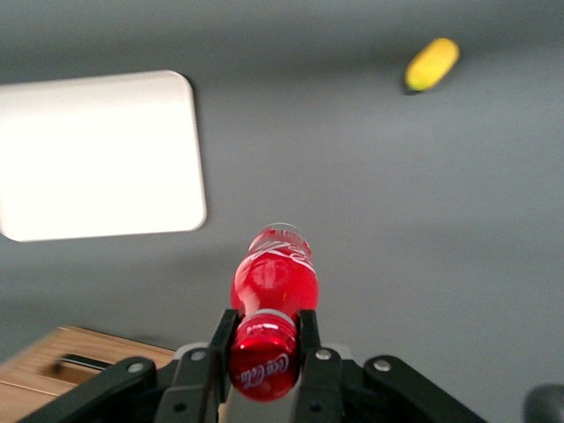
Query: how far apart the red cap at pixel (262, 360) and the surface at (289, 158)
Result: Approximately 47.3 cm
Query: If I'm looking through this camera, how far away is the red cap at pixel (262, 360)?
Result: Approximately 11.6 cm
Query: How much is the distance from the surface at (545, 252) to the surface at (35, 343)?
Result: Approximately 94.2 cm
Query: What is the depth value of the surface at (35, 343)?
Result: Approximately 63.8 cm
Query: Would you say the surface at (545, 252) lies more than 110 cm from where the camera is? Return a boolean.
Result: False
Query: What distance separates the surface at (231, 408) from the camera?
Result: Approximately 64.8 cm
